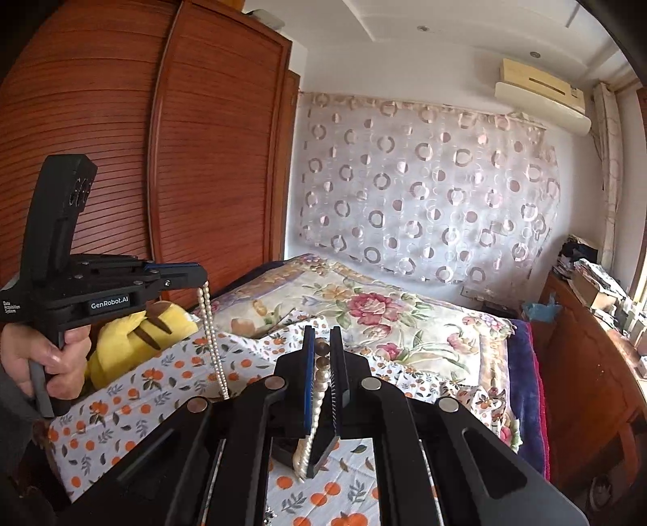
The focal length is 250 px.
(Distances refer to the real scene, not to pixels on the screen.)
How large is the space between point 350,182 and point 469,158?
1034 millimetres

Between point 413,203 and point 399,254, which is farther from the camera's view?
point 399,254

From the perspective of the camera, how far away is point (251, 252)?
1.338m

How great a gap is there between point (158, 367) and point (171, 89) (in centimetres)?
91.2

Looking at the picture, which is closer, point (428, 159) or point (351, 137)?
point (428, 159)

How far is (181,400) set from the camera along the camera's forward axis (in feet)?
1.082

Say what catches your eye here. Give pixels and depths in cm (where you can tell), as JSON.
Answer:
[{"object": "necklace", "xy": [319, 388]}, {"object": "wooden wardrobe", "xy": [182, 161], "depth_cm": 78.5}]

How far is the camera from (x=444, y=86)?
1409 millimetres

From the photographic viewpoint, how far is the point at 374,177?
1.939 metres

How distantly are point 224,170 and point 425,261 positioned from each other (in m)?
1.663

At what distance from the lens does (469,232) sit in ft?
5.615

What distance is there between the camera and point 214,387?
0.371 m

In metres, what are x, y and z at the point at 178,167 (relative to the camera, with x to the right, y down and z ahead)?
(-0.551, -0.404, 0.782)

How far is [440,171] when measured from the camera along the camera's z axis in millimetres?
1671

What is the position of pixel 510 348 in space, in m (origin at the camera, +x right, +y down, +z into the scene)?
(0.901, 0.362, 0.901)

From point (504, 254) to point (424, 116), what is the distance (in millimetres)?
1265

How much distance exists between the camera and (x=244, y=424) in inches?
2.32

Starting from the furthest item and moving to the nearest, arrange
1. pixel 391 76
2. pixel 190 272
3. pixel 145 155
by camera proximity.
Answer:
pixel 391 76, pixel 145 155, pixel 190 272
